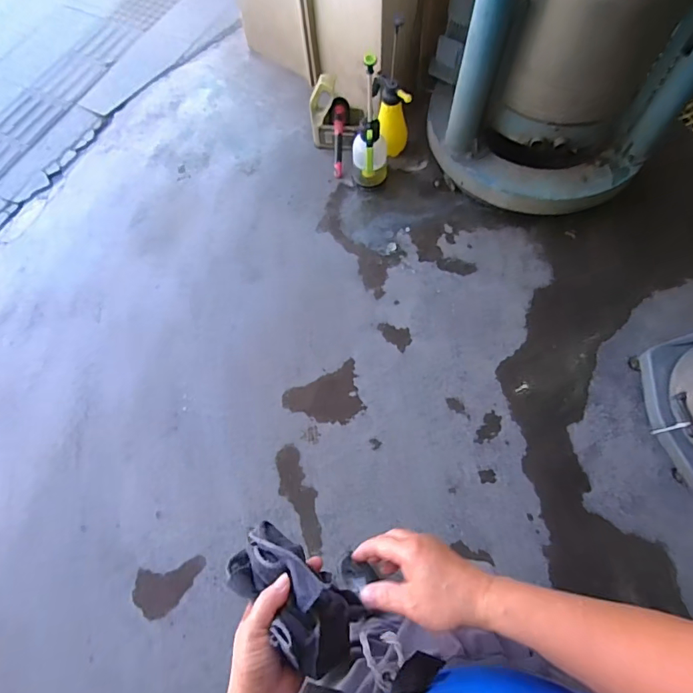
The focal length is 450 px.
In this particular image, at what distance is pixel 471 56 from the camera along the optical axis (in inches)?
53.72

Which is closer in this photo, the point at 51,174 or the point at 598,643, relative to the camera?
the point at 598,643

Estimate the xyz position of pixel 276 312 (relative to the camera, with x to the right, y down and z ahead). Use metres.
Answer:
(-0.245, -0.121, 1.588)

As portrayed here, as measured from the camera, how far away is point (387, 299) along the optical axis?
1633 millimetres

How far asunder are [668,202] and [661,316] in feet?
1.640

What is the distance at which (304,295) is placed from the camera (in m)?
1.621

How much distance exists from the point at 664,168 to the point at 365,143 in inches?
45.38

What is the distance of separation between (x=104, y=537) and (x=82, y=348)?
26.71 inches

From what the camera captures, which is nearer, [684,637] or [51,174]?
[684,637]

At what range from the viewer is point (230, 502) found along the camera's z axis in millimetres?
1380

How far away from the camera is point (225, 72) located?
2.265 meters

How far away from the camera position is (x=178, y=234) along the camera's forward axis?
1.782 meters

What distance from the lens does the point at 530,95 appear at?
57.19 inches

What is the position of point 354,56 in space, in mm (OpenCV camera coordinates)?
(29, -1110, 1729)

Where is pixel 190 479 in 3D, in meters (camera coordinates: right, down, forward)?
(-0.491, 0.419, 1.426)

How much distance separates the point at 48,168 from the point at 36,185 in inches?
4.07

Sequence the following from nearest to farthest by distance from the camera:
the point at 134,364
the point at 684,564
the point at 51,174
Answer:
the point at 684,564 → the point at 134,364 → the point at 51,174

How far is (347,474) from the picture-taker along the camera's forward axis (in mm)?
1397

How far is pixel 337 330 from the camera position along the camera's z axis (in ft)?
5.213

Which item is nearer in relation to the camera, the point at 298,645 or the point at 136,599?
the point at 298,645

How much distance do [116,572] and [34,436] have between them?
0.545 meters

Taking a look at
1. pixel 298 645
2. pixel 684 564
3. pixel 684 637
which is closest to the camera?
pixel 684 637

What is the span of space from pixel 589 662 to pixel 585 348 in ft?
4.398
